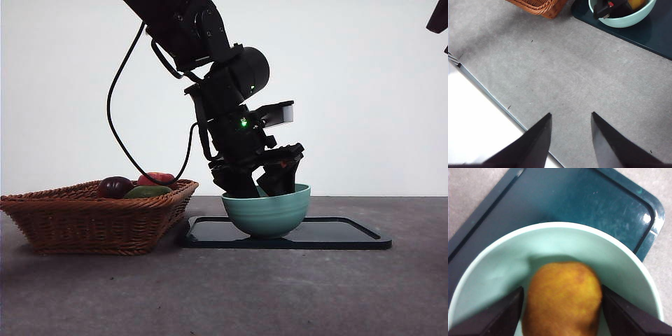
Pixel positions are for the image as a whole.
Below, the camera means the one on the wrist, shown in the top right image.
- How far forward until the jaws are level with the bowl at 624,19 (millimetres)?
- ~182 mm
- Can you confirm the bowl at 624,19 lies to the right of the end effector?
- Yes
